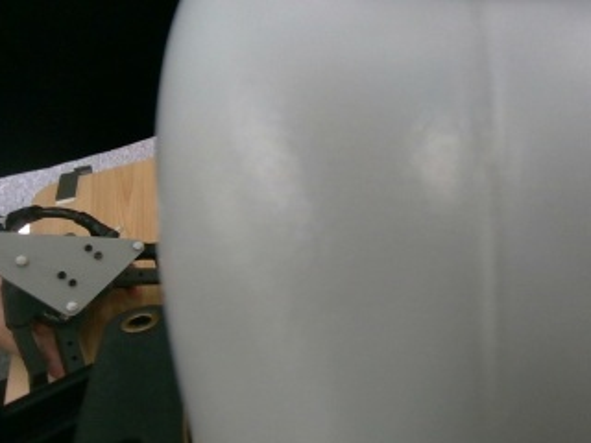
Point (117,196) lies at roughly 46 centimetres from the camera.
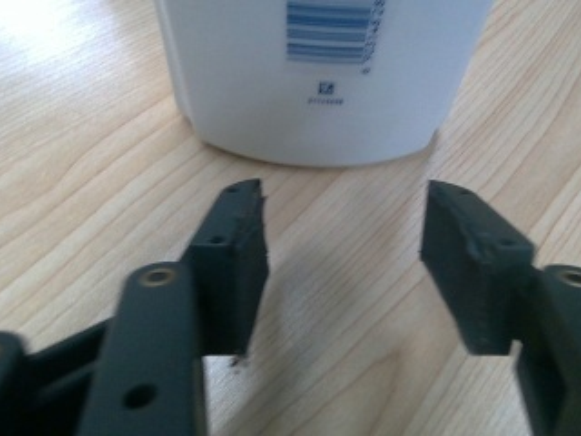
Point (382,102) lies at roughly 12 centimetres from the camera.
